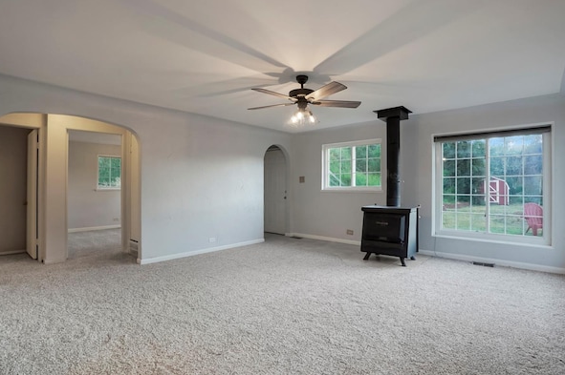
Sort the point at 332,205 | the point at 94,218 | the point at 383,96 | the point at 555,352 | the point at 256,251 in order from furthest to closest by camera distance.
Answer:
the point at 94,218, the point at 332,205, the point at 256,251, the point at 383,96, the point at 555,352

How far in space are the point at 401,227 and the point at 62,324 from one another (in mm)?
4112

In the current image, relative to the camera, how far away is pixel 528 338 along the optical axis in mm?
2269

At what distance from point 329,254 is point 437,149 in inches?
102

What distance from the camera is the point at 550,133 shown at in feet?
13.4

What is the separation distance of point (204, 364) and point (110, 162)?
8077 mm

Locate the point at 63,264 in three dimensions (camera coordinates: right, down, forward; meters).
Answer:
(-3.23, 1.14, 4.55)

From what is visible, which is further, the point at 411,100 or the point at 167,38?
the point at 411,100

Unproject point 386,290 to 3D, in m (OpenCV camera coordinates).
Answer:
(1.17, 1.16, 3.36)

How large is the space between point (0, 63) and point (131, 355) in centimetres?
315

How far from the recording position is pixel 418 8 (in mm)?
2075

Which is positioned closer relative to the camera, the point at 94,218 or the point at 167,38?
the point at 167,38

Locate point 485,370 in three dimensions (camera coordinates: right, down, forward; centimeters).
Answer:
(128, 116, 188)

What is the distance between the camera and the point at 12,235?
5435 mm

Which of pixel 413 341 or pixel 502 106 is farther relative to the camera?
pixel 502 106

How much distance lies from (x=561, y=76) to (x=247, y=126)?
15.4 feet

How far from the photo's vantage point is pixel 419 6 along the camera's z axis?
6.74ft

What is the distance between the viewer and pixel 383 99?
170 inches

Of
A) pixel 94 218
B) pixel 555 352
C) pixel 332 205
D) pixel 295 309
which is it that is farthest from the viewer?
pixel 94 218

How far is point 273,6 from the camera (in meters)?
2.09

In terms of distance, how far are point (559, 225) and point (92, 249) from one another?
24.3 ft

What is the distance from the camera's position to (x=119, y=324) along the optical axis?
2.57 m

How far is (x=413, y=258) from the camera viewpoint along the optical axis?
188 inches
